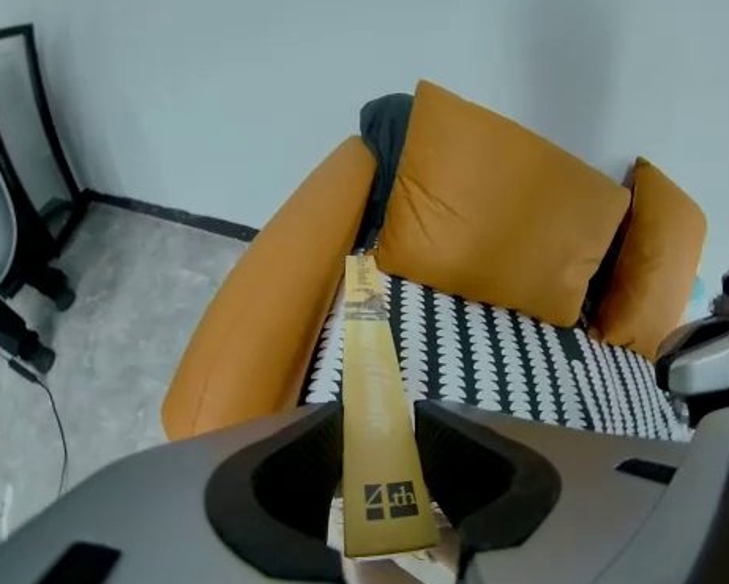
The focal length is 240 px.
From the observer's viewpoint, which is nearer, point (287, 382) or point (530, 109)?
point (287, 382)

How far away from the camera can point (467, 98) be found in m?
0.42

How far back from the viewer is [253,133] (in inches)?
22.03

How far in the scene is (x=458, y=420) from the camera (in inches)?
2.83

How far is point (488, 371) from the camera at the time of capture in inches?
14.56

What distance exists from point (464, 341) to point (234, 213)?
0.84 m

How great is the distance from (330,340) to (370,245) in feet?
0.75

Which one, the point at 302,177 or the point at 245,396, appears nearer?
the point at 245,396

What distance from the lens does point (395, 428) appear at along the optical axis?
0.09 metres

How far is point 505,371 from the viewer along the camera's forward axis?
1.226 ft

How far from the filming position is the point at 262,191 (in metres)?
0.70

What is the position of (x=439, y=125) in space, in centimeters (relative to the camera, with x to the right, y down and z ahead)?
(12.8, -29.0, 35.2)

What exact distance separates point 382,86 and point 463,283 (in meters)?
0.47

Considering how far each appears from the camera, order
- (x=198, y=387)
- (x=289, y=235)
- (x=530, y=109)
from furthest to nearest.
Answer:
(x=530, y=109)
(x=289, y=235)
(x=198, y=387)

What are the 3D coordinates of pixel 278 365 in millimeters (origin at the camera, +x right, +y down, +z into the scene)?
(-74, 63, 196)

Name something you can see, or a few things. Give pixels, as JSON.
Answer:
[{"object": "book", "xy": [379, 357]}]

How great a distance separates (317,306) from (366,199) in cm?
25.9

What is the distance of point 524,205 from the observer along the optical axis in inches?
13.86
